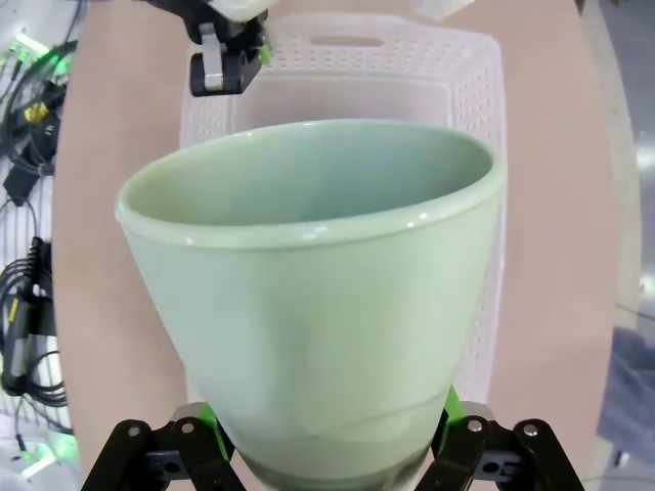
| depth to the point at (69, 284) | 30.5 cm |
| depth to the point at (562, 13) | 30.0 cm |
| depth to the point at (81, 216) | 30.4 cm |
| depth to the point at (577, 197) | 30.8 cm |
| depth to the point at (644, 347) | 77.1 cm |
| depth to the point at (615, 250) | 31.0 cm |
